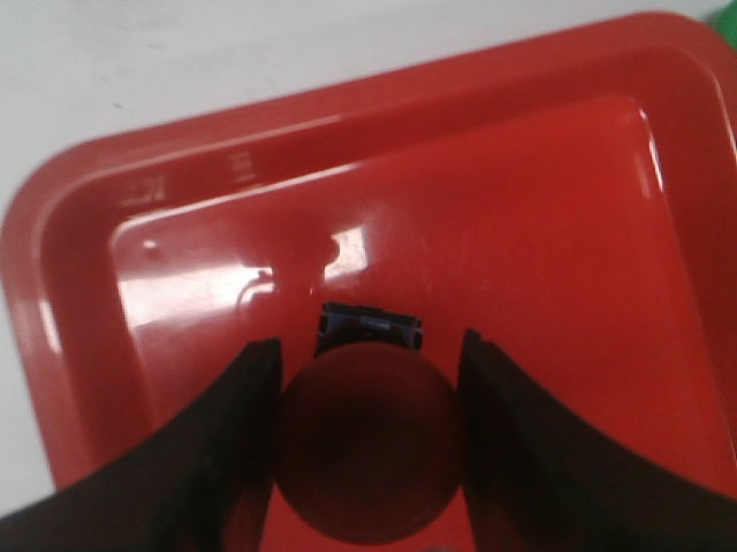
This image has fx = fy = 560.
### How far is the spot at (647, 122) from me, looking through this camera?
approx. 23.1cm

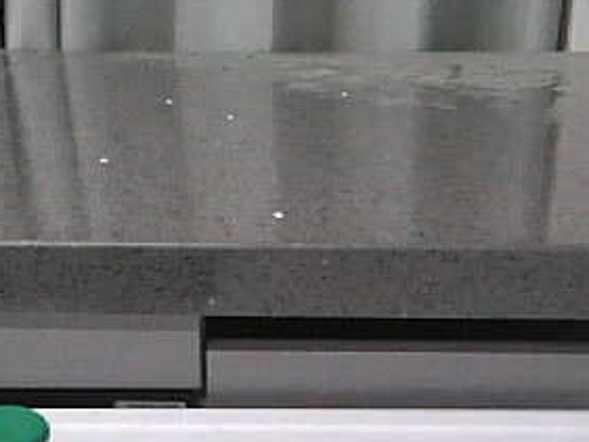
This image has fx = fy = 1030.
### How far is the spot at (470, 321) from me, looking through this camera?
approx. 55.6cm

